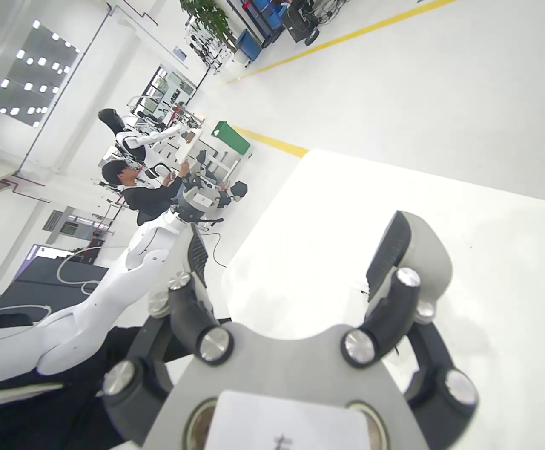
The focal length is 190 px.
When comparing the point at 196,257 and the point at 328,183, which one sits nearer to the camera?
the point at 196,257

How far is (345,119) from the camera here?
5.471ft

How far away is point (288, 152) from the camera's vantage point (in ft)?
6.687

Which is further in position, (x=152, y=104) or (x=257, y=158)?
(x=152, y=104)

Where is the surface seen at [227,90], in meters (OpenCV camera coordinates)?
(-1.698, -3.286, 5.202)

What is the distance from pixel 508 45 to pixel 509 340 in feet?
5.364

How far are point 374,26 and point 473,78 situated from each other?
143.6 cm

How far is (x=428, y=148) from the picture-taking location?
43.37 inches

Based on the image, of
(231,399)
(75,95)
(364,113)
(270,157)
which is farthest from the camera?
(75,95)

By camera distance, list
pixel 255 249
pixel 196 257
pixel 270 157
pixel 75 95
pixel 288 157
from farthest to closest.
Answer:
pixel 75 95 > pixel 270 157 > pixel 288 157 > pixel 255 249 > pixel 196 257

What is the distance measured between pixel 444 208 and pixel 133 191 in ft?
7.609

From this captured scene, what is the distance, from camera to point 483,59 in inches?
43.22

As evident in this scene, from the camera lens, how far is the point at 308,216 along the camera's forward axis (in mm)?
544

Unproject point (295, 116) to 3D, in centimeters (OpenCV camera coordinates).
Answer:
(7.7, -112.5, 227.4)

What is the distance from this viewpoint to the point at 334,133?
1.683 metres

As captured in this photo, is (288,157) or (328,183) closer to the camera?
(328,183)

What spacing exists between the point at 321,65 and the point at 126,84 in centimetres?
598.3

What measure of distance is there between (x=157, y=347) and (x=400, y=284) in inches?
3.74

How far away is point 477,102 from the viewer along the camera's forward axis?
3.388 feet

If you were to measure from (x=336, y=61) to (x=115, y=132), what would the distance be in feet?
8.816

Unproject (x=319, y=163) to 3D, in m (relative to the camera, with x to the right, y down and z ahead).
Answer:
(0.100, -0.152, 0.614)

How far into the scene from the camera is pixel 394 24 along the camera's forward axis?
1755mm

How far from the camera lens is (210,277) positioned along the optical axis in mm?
1899
